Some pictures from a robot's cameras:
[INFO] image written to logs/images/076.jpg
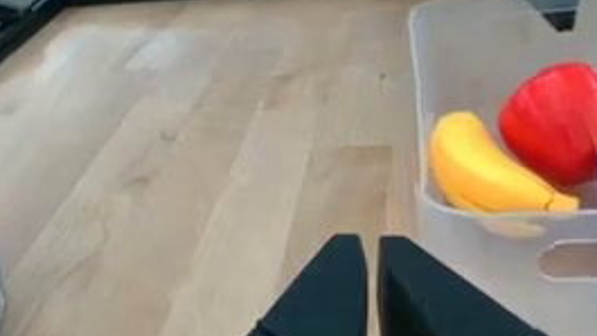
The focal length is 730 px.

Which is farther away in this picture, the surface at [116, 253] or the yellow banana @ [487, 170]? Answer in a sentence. The surface at [116, 253] is more distant.
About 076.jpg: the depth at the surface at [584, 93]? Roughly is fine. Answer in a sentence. I'd estimate 34 cm.
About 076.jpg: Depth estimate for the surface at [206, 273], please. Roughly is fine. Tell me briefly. Somewhere near 36 cm.
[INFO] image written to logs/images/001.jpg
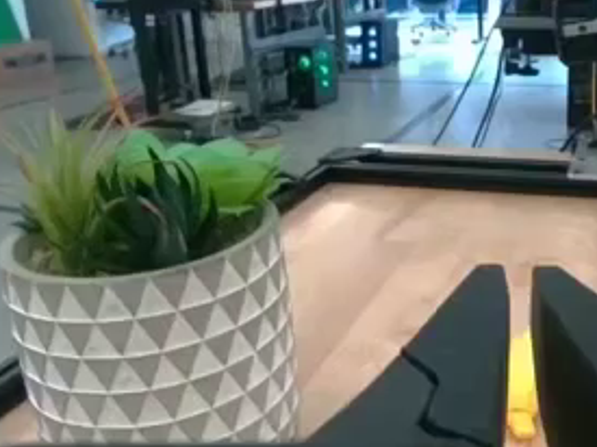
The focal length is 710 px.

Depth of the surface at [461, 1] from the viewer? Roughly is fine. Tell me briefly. 508 cm.
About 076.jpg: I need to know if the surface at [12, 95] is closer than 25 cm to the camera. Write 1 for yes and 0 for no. 0
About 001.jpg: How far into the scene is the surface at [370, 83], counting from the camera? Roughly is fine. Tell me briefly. Looks like 523 cm.
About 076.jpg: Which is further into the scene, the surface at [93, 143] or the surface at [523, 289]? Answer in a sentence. The farther one is the surface at [93, 143].
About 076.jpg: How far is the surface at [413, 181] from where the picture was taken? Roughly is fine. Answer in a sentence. The depth is 41 cm.
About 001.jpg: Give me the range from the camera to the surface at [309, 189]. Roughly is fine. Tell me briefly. Roughly 80 cm from the viewpoint.
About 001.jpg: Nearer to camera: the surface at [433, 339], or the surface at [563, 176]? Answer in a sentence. Pretty sure it's the surface at [433, 339].
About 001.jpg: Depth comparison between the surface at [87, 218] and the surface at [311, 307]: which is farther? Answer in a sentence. The surface at [311, 307] lies farther out.
